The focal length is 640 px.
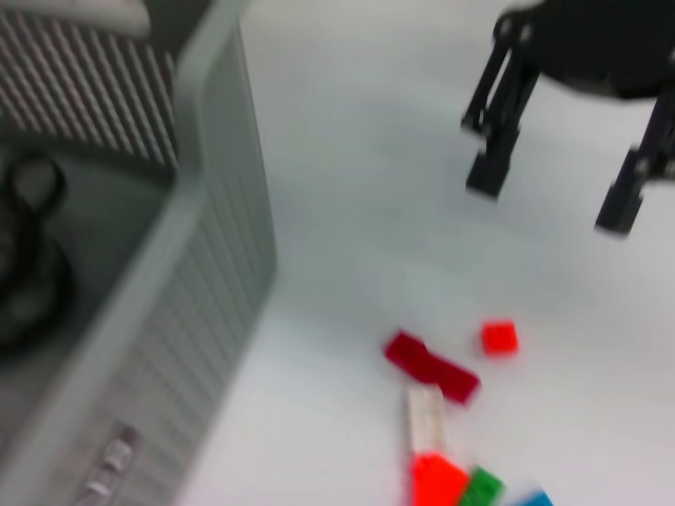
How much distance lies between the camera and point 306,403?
1.066 ft

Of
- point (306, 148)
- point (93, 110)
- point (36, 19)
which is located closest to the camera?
point (36, 19)

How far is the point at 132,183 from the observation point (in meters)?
0.391

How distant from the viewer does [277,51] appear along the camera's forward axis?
45.3 cm

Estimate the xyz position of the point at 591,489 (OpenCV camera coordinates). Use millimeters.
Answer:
(121, 108, 301)

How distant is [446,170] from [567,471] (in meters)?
0.183

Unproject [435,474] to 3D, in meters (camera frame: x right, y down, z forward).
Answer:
(0.048, 0.099, 0.294)

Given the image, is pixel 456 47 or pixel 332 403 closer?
pixel 332 403

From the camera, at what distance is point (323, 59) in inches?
17.59

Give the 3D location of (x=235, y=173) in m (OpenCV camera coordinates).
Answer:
(-0.036, -0.032, 0.248)

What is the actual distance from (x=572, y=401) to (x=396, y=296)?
10.3cm

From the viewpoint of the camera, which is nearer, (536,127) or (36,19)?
(36,19)

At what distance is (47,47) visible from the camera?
1.036 ft

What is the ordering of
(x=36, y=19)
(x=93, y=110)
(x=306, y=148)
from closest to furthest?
(x=36, y=19) → (x=93, y=110) → (x=306, y=148)

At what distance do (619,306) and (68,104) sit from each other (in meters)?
0.315

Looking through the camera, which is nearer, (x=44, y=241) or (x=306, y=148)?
(x=44, y=241)

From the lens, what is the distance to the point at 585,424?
1.037 feet

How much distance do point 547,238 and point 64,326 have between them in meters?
0.271

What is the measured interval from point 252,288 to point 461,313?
11.5 centimetres

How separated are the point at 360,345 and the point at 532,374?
89 millimetres

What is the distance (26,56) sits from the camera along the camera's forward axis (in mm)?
325

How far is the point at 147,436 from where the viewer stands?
23.2cm

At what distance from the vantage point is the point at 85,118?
35.5cm
